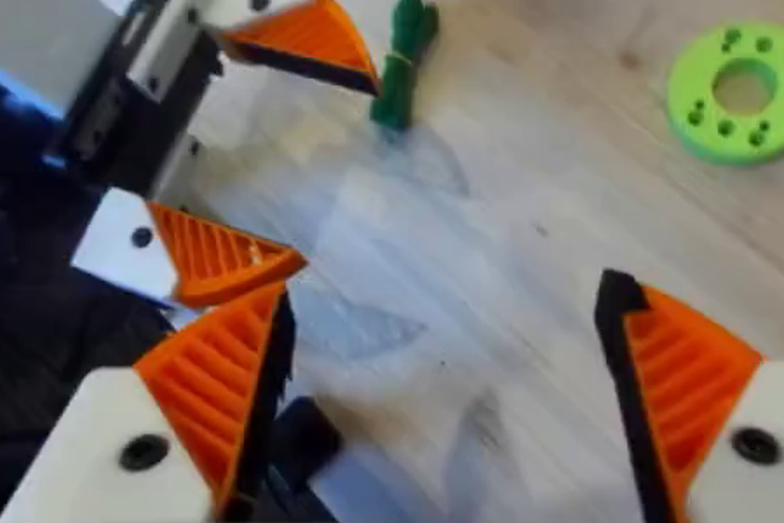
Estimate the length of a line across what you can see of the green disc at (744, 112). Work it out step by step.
Real span: about 9.5 cm
Edge pixels: (744, 23), (744, 163)
Apparent span = 163 - 23 = 140 px
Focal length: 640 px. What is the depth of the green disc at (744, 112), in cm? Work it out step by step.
Depth = focal length * real span / apparent span = 640 * 9.5 / 140 = 43.4 cm
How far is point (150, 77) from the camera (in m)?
0.31
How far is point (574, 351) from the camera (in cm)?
43.4
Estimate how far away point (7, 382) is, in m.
1.52
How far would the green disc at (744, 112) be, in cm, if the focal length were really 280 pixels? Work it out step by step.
Depth = focal length * real span / apparent span = 280 * 9.5 / 140 = 19.0 cm
